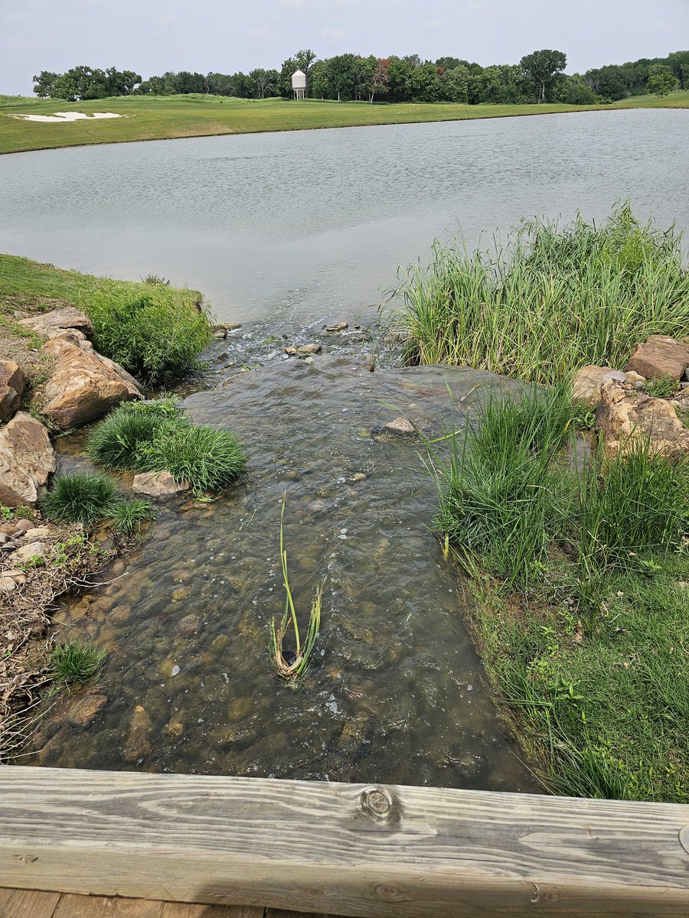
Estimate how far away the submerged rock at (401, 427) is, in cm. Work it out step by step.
Edge pixels: (384, 425), (416, 431)
Real span ≈ 38.7 cm
Span in pixels = √((416 − 384)² + (431 − 425)²) = 33 px
Focal length ≈ 550 px
Depth = focal length × real span ÷ span in pixels = 550 × 38.7 ÷ 33 = 645.0 cm
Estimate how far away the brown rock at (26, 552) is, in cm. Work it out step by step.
Edge pixels: (10, 559), (46, 547)
Real span ≈ 30.5 cm
Span in pixels = √((46 − 10)² + (559 − 547)²) = 38 px
Depth = focal length × real span ÷ span in pixels = 550 × 30.5 ÷ 38 = 441.4 cm
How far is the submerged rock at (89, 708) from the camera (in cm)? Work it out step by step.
Edge pixels: (97, 693), (73, 726)
Real span ≈ 25.3 cm
Span in pixels = √((97 − 73)² + (726 − 693)²) = 41 px
Depth = focal length × real span ÷ span in pixels = 550 × 25.3 ÷ 41 = 339.4 cm
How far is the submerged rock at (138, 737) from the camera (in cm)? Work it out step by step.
Edge pixels: (143, 707), (129, 762)
Real span ≈ 33.8 cm
Span in pixels = √((143 − 129)² + (762 − 707)²) = 57 px
Depth = focal length × real span ÷ span in pixels = 550 × 33.8 ÷ 57 = 326.1 cm
